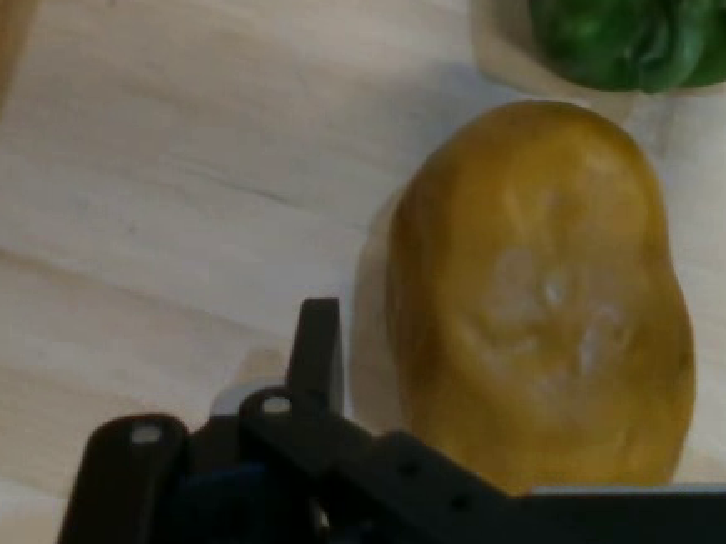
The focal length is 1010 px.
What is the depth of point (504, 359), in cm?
18.9
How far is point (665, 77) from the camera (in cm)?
23.8
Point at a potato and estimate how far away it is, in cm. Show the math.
Pixel: (541, 294)
Edge pixels: (384, 305), (679, 286)
Size in pixels = sqrt((679 - 384)^2 + (305 - 286)^2) = 296 px
Actual size: about 6.2 cm
Depth = focal length * actual size / size in pixels = 1010 * 6.2 / 296 = 21.2 cm
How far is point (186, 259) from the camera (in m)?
0.243
